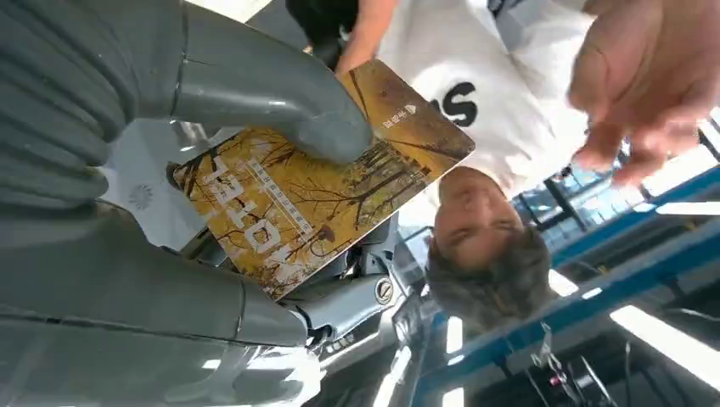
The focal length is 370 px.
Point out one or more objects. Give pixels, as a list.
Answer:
- card [314,186]

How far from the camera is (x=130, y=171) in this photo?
1.292 m

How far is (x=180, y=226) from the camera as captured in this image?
1.255m

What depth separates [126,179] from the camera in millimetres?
1290
